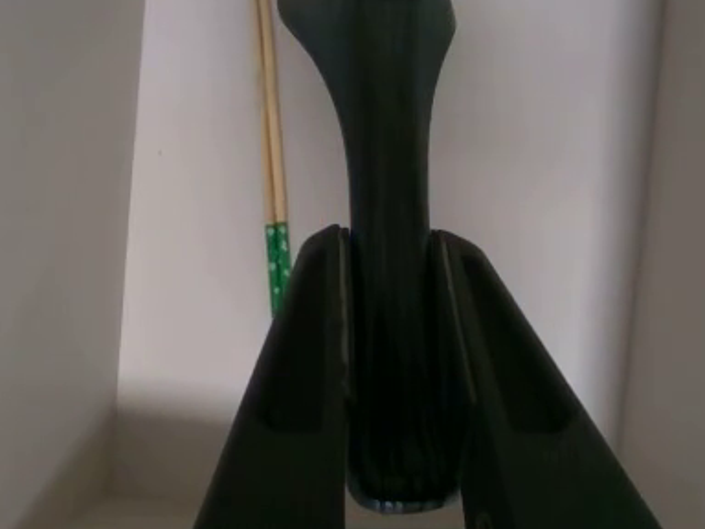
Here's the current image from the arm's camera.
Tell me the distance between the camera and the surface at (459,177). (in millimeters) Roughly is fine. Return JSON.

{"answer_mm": 356}

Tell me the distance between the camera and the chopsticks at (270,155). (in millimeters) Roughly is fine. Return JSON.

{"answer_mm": 369}

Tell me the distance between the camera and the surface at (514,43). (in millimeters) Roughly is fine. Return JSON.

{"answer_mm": 349}

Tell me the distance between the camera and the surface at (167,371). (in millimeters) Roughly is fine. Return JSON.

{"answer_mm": 388}

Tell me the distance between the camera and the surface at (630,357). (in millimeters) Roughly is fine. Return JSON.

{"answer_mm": 354}

